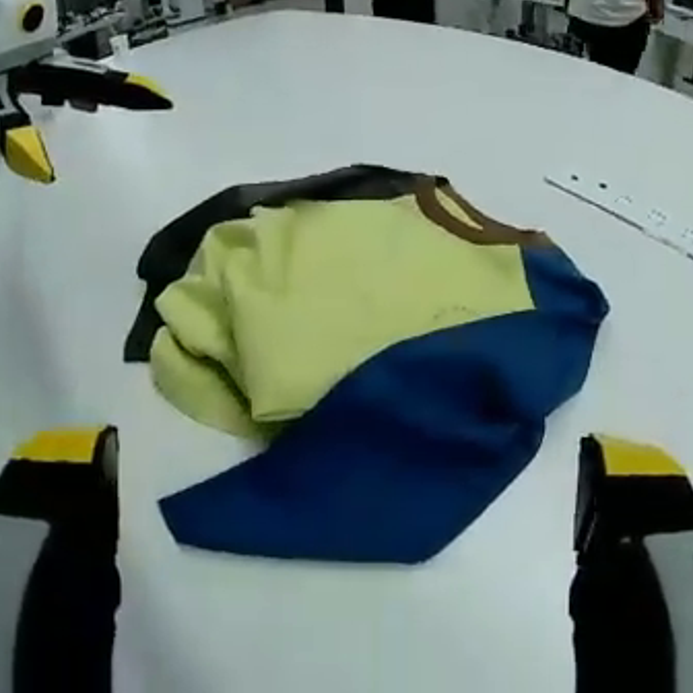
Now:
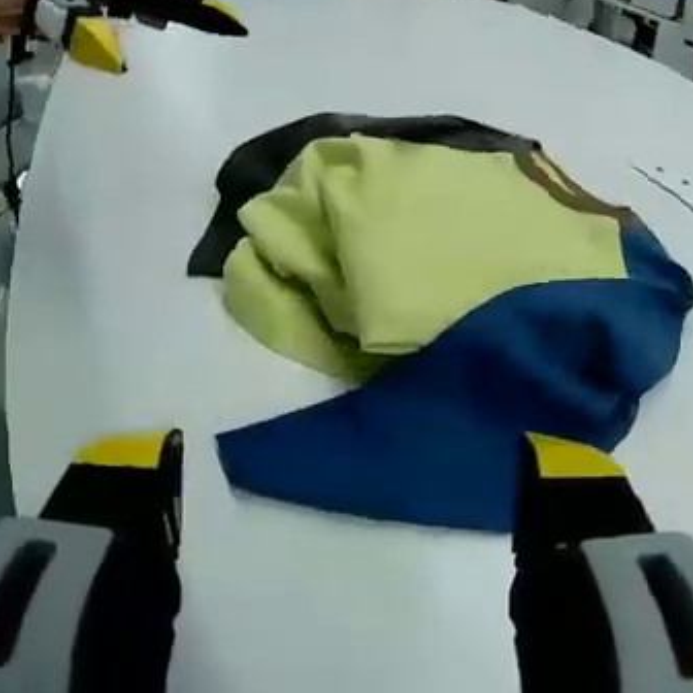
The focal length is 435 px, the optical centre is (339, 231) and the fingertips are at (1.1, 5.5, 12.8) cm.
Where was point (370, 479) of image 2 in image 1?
[285, 525]
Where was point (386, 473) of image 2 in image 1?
[299, 519]
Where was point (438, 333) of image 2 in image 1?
[321, 396]
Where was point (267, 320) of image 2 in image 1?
[189, 396]
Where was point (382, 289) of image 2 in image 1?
[270, 363]
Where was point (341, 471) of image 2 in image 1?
[259, 521]
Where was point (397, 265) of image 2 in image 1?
[279, 340]
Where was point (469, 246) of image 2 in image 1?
[355, 307]
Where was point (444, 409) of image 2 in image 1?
[345, 460]
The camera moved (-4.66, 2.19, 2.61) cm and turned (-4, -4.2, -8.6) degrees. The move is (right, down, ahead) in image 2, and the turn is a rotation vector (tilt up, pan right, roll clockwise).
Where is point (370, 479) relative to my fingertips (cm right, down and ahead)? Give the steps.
In image 1: (285, 525)
Lens distortion: too large to triangulate
Depth ≈ 16.1 cm
Right of the camera ≈ 1.3 cm
Down from the camera ≈ 10.4 cm
Offset = (right, down, depth) - fingertips = (1.3, 10.4, 16.1) - (1.1, 5.5, 12.8) = (0.2, 4.9, 3.3) cm
Would closing now pinch that exact spot? no
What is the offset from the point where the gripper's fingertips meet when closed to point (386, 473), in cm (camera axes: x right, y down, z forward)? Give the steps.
In image 1: (299, 519)
Lens distortion: too large to triangulate
Depth ≈ 16.3 cm
Right of the camera ≈ 2.0 cm
Down from the camera ≈ 10.2 cm
Offset = (right, down, depth) - fingertips = (2.0, 10.2, 16.3) - (1.1, 5.5, 12.8) = (0.9, 4.7, 3.5) cm
Would closing now pinch that exact spot? no
